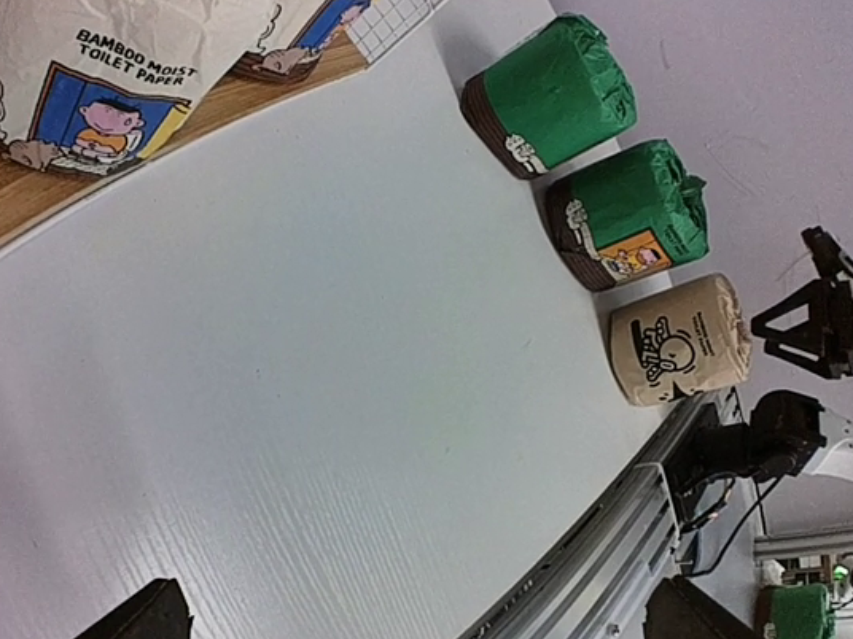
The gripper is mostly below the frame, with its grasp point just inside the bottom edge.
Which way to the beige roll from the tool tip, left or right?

right

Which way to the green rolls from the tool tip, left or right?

right

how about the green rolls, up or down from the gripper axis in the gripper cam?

up

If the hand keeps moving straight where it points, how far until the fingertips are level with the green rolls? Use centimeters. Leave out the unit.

36.8

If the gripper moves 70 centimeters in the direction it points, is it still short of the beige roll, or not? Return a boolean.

False

